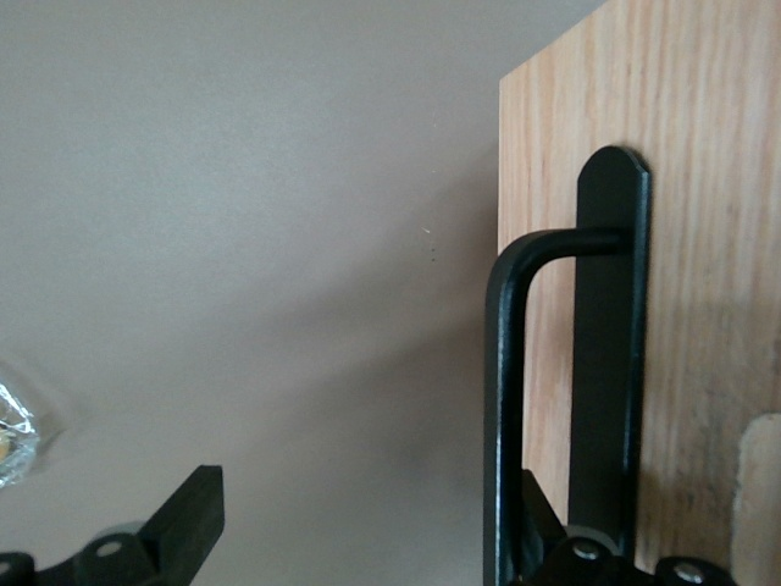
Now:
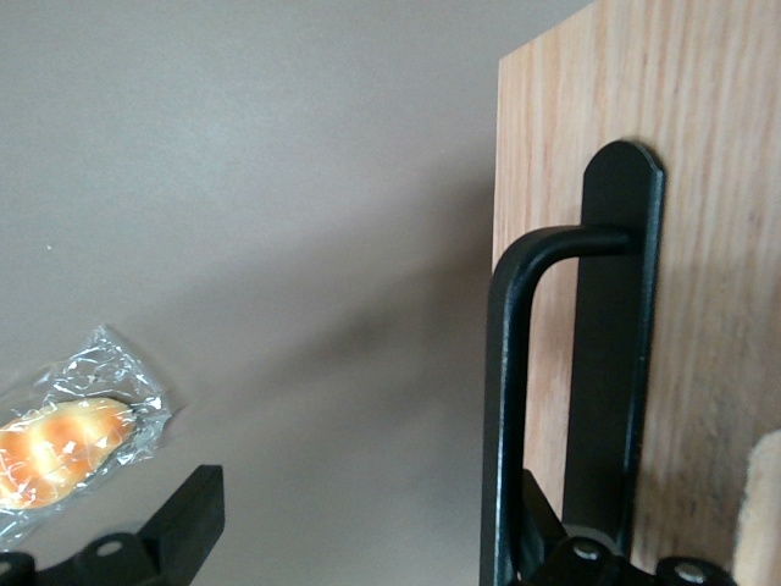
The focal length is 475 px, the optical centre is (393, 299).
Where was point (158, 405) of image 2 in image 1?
[27, 429]
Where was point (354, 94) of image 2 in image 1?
[225, 120]
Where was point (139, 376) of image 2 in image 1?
[10, 399]
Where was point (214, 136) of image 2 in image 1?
[84, 163]
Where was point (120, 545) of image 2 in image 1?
on the gripper
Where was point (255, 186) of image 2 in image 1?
[128, 211]
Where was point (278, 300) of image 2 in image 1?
[156, 325]
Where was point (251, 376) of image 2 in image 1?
[132, 400]
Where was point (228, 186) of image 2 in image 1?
[101, 212]
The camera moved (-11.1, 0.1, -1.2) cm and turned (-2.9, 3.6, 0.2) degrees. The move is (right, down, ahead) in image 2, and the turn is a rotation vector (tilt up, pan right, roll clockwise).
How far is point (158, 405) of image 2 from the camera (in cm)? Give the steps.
Same point in image 1: (27, 429)
Lens distortion: small
Corrected for the turn = (27, 429) rotated by (2.9, -3.6, -0.2) degrees = (-17, 411)
Parallax in x = -17 - 158 = -175 px
Pixels from centre = -17 - 393 = -410 px
Depth = (focal length * move right - pixels from centre * move ahead) / parallax = (475 * (-11.1) - (-410) * (-1.2)) / (-175) = (-5272.5 - 492) / (-175) = -5764.5 / (-175) = 32.9 cm
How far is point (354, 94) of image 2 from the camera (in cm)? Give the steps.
Same point in image 1: (225, 120)
Lens distortion: small
Corrected for the turn = (225, 120) rotated by (2.9, -3.6, -0.2) degrees = (186, 88)
Parallax in x = 186 - 354 = -168 px
Pixels from centre = 186 - 393 = -207 px
Depth = (focal length * move right - pixels from centre * move ahead) / parallax = (475 * (-11.1) - (-207) * (-1.2)) / (-168) = (-5272.5 - 248.4) / (-168) = -5520.9 / (-168) = 32.9 cm
